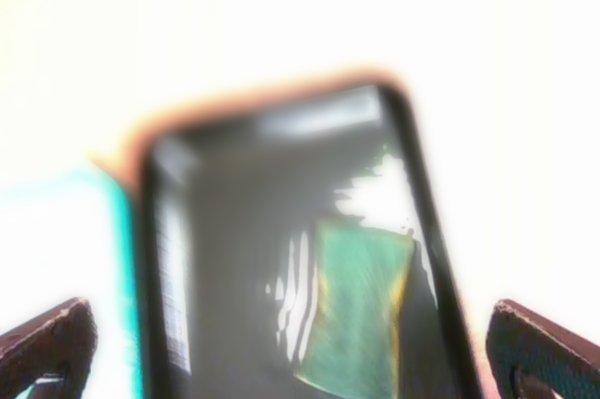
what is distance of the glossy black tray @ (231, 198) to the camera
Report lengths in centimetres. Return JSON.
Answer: {"answer_cm": 30.0}
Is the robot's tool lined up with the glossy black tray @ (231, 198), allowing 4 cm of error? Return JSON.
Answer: {"answer": false}
